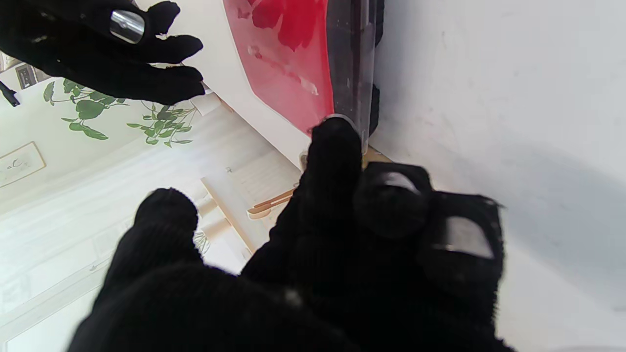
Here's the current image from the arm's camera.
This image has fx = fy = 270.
(1) depth from camera for the spot at x=439, y=27
In mm, please. Number only.
Solution: 159
(2) I'd like the distance from the camera to the spot at x=591, y=55. In mm, please. Number only.
Solution: 116
(3) How much more remote from the camera is the spot at x=449, y=161 than the spot at x=456, y=23, in mm? Number only.
Solution: 65
